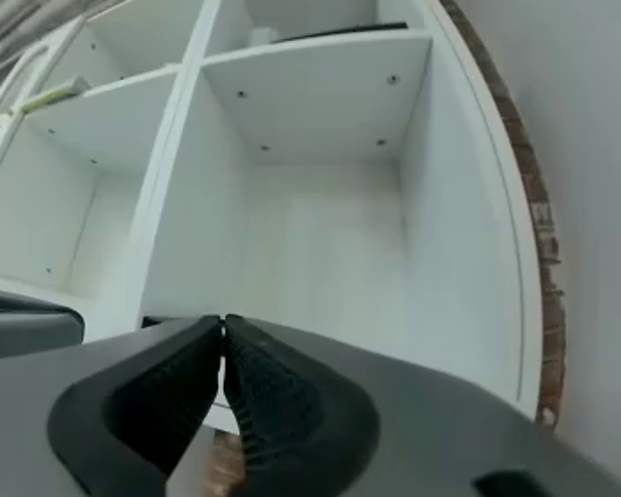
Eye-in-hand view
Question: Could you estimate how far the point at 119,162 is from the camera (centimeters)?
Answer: 45.2 cm

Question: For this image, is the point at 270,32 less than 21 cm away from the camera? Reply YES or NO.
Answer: NO

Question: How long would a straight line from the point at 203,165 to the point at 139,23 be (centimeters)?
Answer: 49.5 cm

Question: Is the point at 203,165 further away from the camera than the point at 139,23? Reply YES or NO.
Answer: NO

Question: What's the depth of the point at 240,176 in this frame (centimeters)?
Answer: 39.4 cm

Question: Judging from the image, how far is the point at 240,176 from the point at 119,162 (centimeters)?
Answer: 30.7 cm

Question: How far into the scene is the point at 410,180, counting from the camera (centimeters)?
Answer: 38.0 cm

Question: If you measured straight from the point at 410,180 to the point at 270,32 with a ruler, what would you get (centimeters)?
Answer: 29.5 cm

